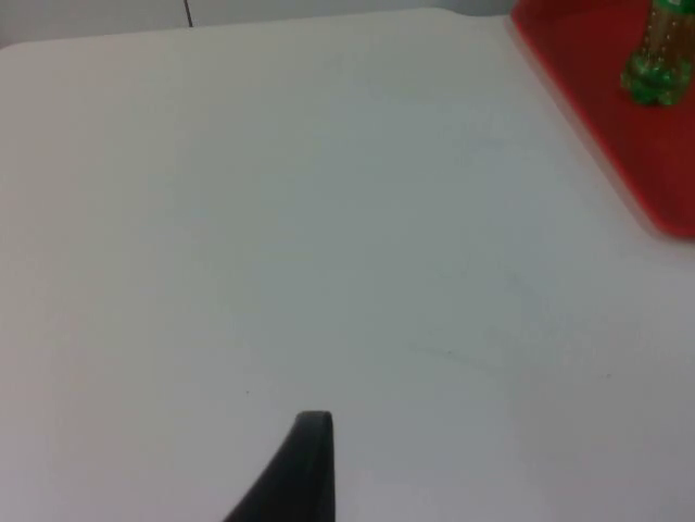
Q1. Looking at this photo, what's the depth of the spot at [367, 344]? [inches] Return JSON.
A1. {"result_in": 17.9}

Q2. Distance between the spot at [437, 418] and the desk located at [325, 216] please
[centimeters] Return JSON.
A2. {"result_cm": 19.1}

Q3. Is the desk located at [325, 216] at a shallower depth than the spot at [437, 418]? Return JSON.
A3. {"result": false}

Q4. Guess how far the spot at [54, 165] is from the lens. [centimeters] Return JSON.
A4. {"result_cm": 57.1}

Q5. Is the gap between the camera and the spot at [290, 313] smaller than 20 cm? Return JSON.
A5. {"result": false}

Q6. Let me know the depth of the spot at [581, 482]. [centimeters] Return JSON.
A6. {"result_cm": 39.2}

